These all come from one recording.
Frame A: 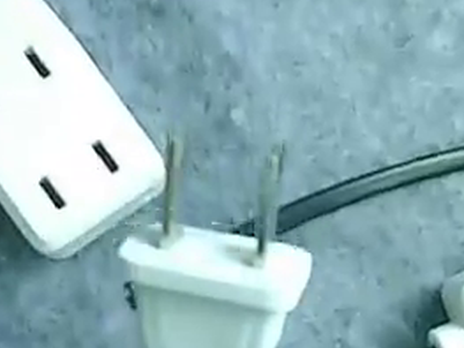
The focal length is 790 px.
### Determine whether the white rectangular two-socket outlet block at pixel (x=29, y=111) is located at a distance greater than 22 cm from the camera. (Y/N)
N.

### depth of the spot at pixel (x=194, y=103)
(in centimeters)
Roughly 17.8 cm from the viewpoint.

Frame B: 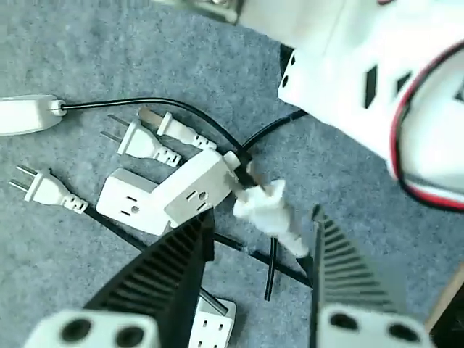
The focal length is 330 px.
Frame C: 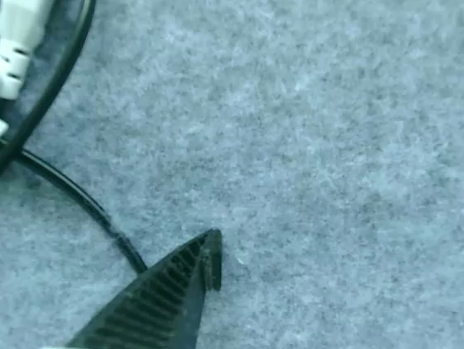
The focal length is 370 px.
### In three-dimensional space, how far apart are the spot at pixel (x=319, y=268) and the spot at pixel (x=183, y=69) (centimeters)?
The distance is about 7.9 cm.

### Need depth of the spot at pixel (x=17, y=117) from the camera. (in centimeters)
11.8 cm.

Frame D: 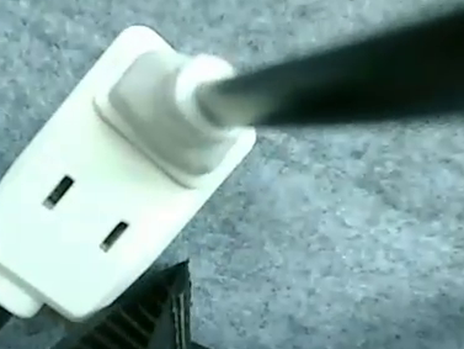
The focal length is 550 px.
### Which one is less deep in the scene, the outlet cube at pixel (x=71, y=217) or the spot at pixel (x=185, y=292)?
The outlet cube at pixel (x=71, y=217) is the nearer one.

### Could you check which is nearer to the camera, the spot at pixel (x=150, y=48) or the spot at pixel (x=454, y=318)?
The spot at pixel (x=150, y=48), I think.

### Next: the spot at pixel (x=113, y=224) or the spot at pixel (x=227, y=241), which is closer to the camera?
The spot at pixel (x=113, y=224), it seems.

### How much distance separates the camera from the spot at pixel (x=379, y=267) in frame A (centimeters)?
Depth: 17.8 cm.

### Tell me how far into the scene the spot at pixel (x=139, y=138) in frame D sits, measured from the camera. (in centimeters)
It's roughly 8.5 cm from the lens.

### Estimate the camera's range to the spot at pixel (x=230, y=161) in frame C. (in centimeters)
About 12.0 cm from the camera.

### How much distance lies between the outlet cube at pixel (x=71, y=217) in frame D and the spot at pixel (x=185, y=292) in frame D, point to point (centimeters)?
Approximately 3.5 cm.

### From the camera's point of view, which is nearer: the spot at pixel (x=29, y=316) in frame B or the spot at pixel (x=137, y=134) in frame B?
The spot at pixel (x=137, y=134) in frame B is closer.

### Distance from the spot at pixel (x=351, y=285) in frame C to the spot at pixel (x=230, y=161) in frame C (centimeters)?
Roughly 5.8 cm in a straight line.

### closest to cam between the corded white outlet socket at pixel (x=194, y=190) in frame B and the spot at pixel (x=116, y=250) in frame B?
The nearer one is the corded white outlet socket at pixel (x=194, y=190) in frame B.

